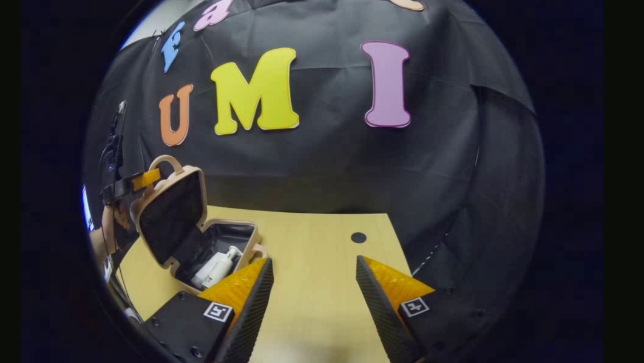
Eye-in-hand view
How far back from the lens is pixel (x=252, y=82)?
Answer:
24in
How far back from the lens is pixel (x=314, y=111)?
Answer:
25in
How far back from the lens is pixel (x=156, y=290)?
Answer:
14in
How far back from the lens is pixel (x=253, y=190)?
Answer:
31in
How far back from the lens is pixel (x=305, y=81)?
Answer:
24in
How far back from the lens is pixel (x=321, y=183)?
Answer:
30in
